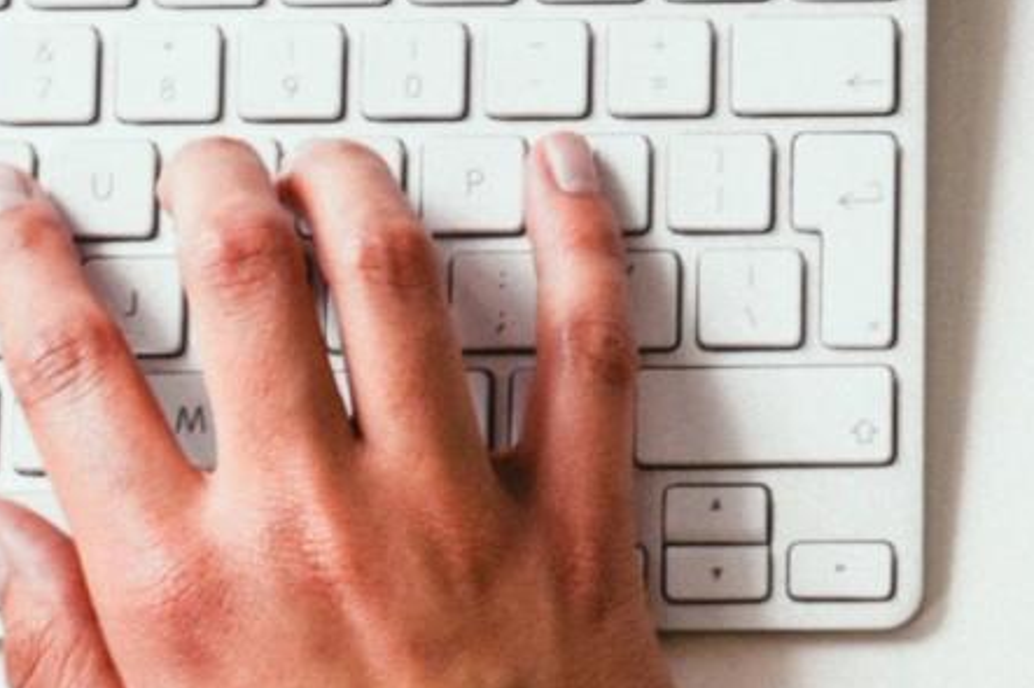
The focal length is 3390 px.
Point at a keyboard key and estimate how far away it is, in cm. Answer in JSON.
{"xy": [766, 418], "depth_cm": 53.0}
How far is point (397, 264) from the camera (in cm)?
51.5
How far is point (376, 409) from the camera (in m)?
0.517
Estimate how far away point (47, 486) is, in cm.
53.4
